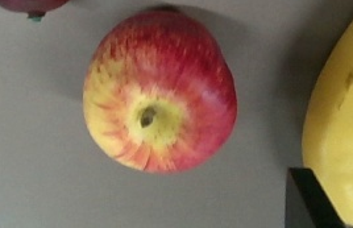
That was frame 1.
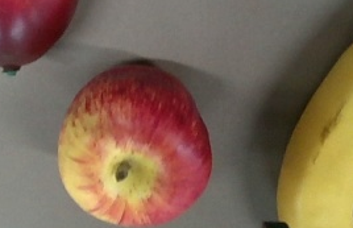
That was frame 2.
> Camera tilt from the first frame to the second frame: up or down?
up
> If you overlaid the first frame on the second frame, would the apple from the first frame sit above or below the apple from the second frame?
above
